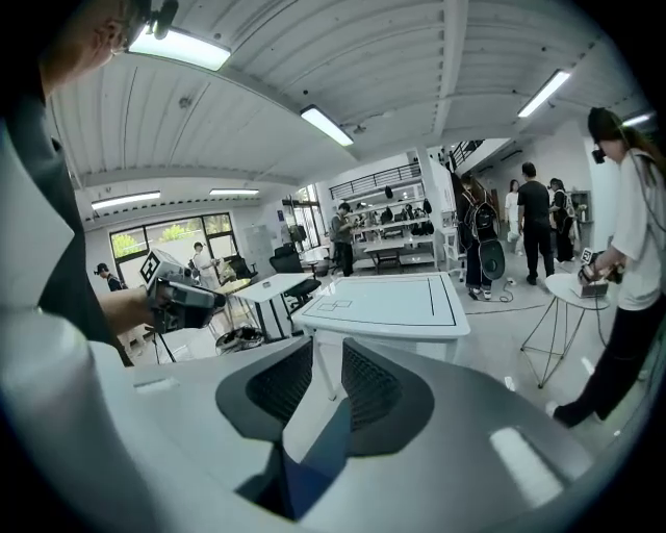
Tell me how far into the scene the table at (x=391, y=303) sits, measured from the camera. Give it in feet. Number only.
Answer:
2.4
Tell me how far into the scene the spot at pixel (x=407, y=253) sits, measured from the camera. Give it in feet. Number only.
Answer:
12.2
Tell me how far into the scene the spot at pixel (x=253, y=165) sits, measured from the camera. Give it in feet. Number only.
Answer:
8.9
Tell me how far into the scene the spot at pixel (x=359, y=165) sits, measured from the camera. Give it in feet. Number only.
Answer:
11.3
